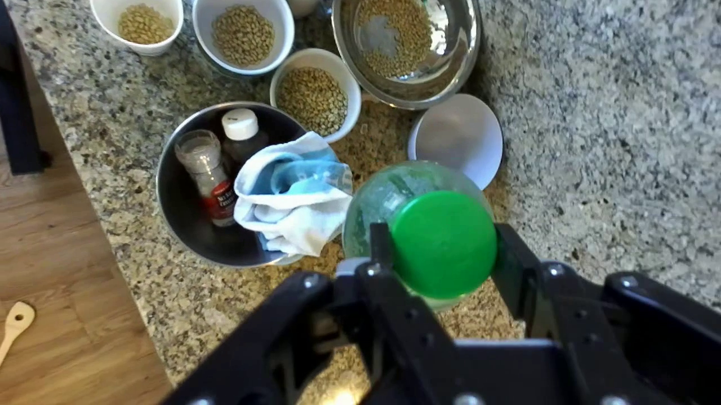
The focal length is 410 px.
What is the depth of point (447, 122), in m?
0.72
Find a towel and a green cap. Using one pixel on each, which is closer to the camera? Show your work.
Towel: at (294, 180), depth ≈ 50.0 cm
Green cap: at (441, 225), depth ≈ 15.4 cm
Comparison: 15.4 < 50.0
Answer: green cap
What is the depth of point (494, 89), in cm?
73.1
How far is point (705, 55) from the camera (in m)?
0.46
